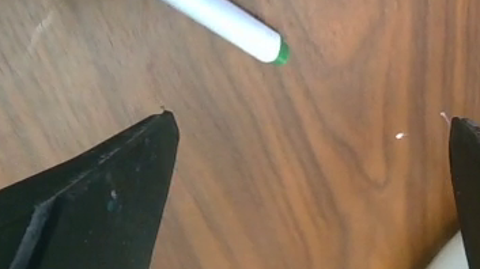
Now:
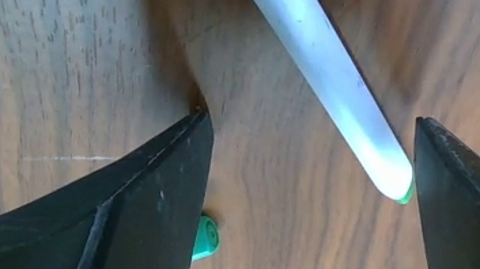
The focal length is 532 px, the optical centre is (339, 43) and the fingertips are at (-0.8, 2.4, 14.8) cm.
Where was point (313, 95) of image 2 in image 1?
[167, 6]
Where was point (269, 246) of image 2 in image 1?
[220, 151]
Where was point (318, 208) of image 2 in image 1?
[236, 102]
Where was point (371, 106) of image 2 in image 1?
out of view
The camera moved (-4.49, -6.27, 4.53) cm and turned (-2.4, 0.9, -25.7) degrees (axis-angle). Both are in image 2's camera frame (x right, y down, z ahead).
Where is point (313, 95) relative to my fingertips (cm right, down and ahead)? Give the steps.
In image 1: (167, 6)
Lens distortion: small
Without the rotation = (167, 6) rotated by (2.4, -0.9, 25.7) degrees = (195, -90)
Parallax in y = -90 - 95 = -185 px
Pixels from centre = -90 - 43 = -133 px
Depth = (focal length * move down - pixels from centre * move ahead) / parallax = (532 * (-6.27) - (-133) * 4.53) / (-185) = (-3335.64 - (-602.49)) / (-185) = -2733.15 / (-185) = 14.8 cm
Right of the camera = (x - centre x) * depth / focal length = (313 - 339) * 14.8 / 532 = -0.7 cm
Down from the camera = (y - centre y) * depth / focal length = (95 - 43) * 14.8 / 532 = 1.4 cm
Offset = (right, down, depth) - fingertips = (-0.7, 1.4, 14.8) - (-0.8, 2.4, 14.8) = (0.1, -1.0, 0.0) cm
Between the fingers? maybe
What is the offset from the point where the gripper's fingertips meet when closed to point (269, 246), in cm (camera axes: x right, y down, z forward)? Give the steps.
In image 1: (220, 151)
Lens distortion: small
Without the rotation = (220, 151) rotated by (2.4, -0.9, 25.7) degrees = (182, 65)
Parallax in y = 65 - 246 = -181 px
Pixels from centre = 65 - 43 = 22 px
Depth = (focal length * move down - pixels from centre * move ahead) / parallax = (532 * (-6.27) - 22 * 4.53) / (-181) = (-3335.64 - 99.66) / (-181) = -3435.3 / (-181) = 19.0 cm
Right of the camera = (x - centre x) * depth / focal length = (269 - 339) * 19.0 / 532 = -2.5 cm
Down from the camera = (y - centre y) * depth / focal length = (246 - 43) * 19.0 / 532 = 7.2 cm
Offset = (right, down, depth) - fingertips = (-2.5, 7.2, 19.0) - (-0.8, 2.4, 14.8) = (-1.7, 4.8, 4.2) cm
Between the fingers? no
